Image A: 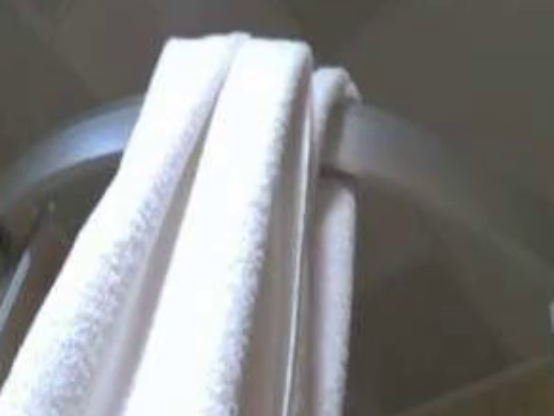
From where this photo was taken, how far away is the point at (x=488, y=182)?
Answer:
57.1 cm
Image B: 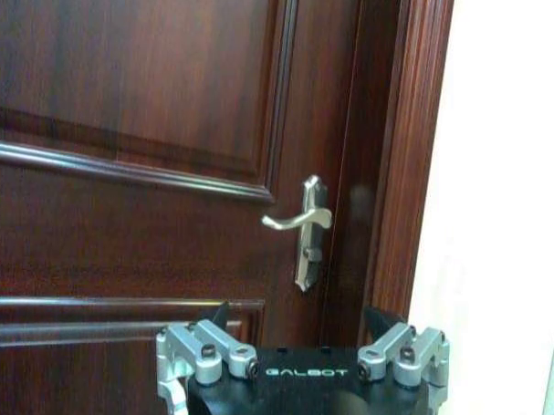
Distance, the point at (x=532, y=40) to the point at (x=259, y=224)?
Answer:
55.9 cm
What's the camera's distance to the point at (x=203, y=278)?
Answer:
45.4 cm
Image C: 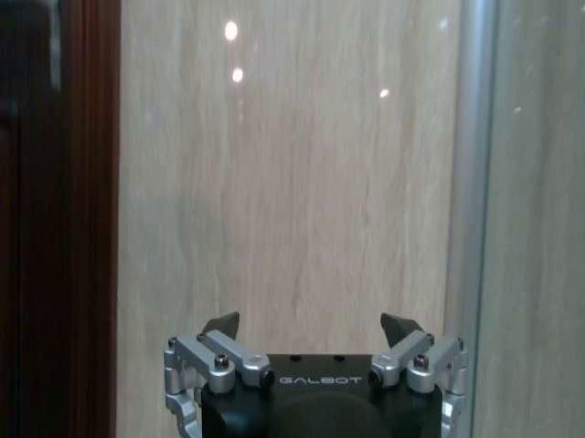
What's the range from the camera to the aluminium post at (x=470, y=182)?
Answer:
34.2 cm
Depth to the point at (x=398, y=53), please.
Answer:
34.3 cm
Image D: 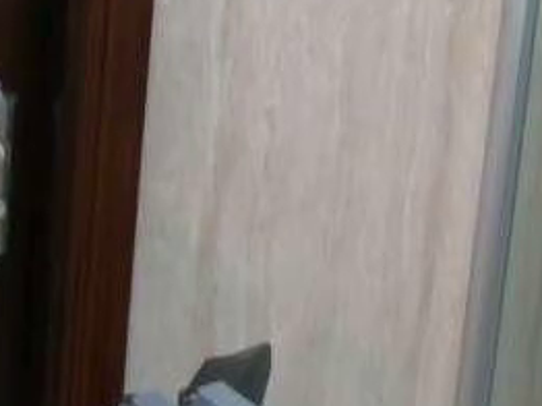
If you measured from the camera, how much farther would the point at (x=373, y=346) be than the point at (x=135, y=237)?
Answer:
17.7 cm
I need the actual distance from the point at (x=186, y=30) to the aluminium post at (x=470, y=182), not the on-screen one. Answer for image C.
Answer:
34.5 cm
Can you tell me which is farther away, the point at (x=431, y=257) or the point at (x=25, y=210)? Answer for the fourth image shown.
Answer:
the point at (x=431, y=257)
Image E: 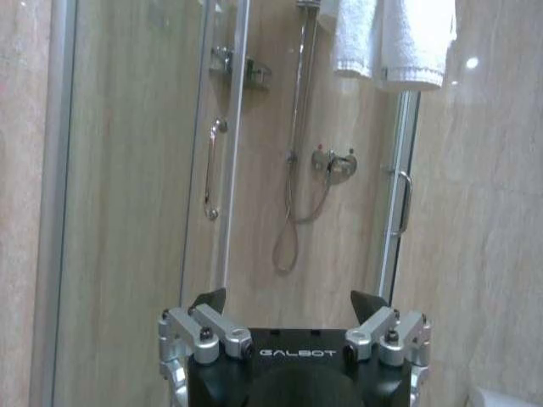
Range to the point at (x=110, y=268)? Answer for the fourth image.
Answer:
71.5 cm
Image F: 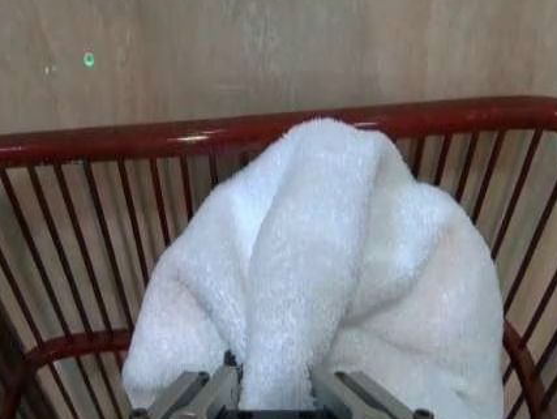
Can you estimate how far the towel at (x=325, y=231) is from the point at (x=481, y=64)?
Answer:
12.2 cm
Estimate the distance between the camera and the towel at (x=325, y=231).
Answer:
19.2 cm
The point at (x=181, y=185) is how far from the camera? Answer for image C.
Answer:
33.3 cm
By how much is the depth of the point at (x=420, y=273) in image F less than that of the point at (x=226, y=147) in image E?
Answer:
39.3 cm
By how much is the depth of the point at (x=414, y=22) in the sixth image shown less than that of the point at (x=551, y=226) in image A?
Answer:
35.6 cm
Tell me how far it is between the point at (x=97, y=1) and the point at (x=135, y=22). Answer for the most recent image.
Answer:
2.0 cm
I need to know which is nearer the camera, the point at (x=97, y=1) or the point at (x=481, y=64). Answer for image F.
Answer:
the point at (x=97, y=1)
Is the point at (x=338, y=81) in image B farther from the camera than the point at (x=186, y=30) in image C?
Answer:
yes
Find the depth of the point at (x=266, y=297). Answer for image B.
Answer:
49.3 cm
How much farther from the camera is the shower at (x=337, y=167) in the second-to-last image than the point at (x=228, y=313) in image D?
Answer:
51.9 cm
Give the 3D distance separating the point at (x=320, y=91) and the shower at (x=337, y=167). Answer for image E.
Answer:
29.0 cm
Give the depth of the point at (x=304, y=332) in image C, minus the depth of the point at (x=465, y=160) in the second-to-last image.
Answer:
-83.9 cm
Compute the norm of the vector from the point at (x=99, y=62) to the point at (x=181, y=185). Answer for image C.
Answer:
12.5 cm
